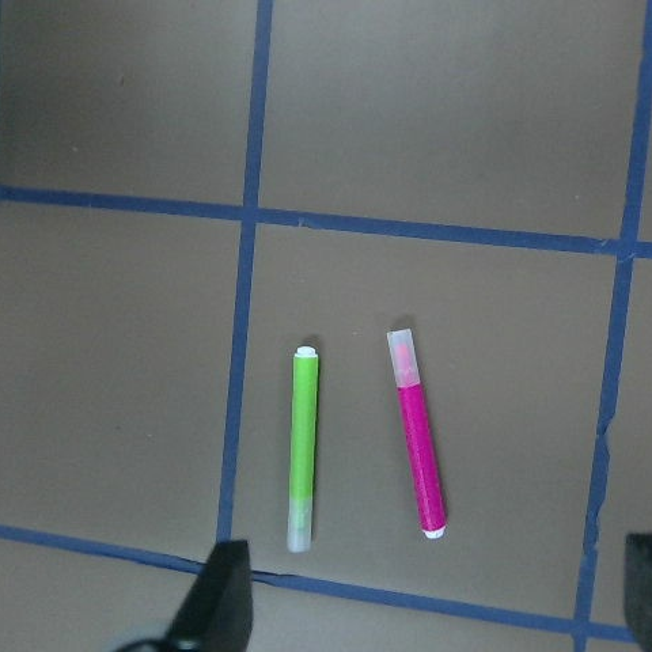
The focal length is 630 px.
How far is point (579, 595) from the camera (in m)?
0.401
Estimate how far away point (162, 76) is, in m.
0.419
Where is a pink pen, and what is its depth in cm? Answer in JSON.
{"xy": [413, 406], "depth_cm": 39.9}
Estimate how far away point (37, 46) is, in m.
0.429
